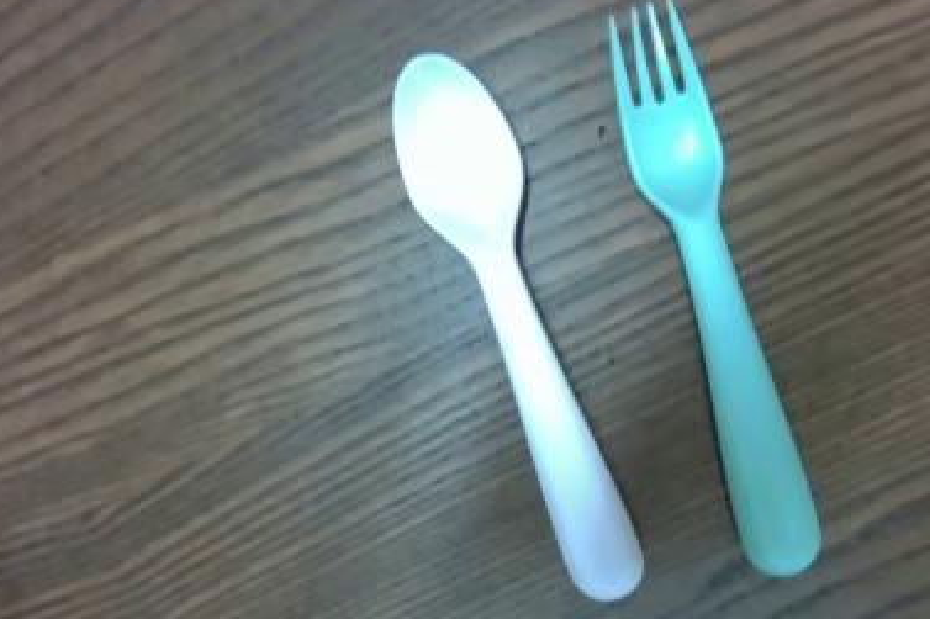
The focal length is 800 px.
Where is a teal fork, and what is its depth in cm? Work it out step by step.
Pixel: (664, 119)
Edges: (637, 9), (783, 575)
Size in pixels = √((783 − 637)² + (575 − 9)²) = 585 px
Physical size ≈ 16.4 cm
Distance from the camera = focal length × physical size / size in pixels = 800 × 16.4 / 585 = 22.4 cm
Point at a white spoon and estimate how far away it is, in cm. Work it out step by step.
Pixel: (462, 161)
Edges: (428, 56), (592, 596)
Size in pixels = √((592 − 428)² + (596 − 56)²) = 564 px
Physical size ≈ 15.7 cm
Distance from the camera = focal length × physical size / size in pixels = 800 × 15.7 / 564 = 22.3 cm
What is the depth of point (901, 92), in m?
0.217
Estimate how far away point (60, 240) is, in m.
0.239
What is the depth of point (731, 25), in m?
0.219
